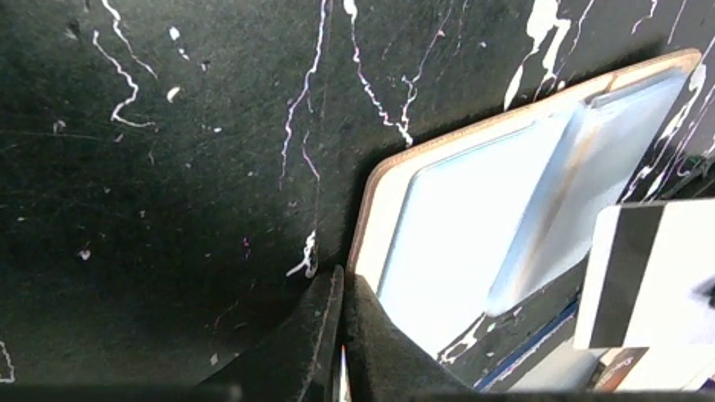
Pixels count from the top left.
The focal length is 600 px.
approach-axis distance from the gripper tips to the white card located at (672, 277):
2.6 cm
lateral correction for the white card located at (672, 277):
right
